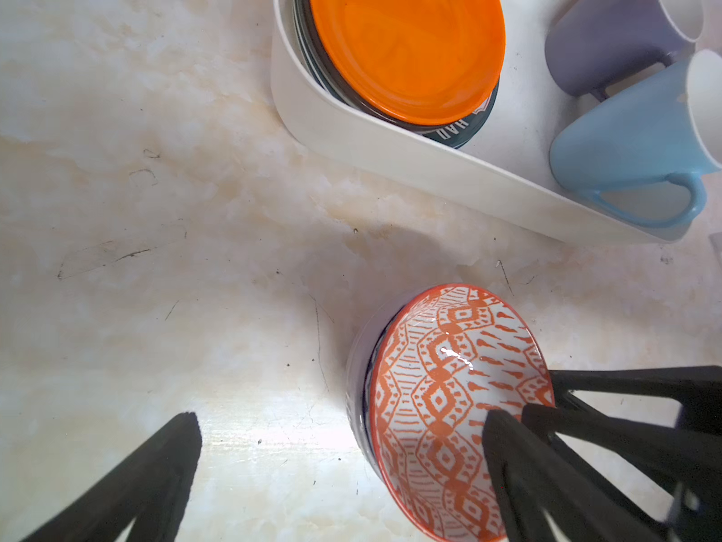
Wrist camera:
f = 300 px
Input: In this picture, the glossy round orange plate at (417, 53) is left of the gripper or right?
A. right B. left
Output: A. right
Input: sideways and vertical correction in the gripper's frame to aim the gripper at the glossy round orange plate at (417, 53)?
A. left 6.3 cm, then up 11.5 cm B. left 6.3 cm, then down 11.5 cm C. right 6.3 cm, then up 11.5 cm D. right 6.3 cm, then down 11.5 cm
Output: C. right 6.3 cm, then up 11.5 cm
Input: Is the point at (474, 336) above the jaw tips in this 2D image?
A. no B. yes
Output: B. yes
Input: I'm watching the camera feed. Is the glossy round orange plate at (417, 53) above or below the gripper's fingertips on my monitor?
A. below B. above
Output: B. above
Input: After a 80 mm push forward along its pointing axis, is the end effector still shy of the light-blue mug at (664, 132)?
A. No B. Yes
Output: B. Yes
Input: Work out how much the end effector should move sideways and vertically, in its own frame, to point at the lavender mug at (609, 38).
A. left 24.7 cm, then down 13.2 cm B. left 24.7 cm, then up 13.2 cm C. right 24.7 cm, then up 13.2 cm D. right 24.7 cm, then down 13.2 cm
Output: C. right 24.7 cm, then up 13.2 cm
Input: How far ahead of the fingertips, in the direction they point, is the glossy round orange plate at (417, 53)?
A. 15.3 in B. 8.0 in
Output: B. 8.0 in
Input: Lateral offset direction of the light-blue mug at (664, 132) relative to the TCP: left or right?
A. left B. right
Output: B. right
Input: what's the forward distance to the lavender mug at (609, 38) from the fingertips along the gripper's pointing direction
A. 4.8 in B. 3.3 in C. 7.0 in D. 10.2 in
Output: D. 10.2 in
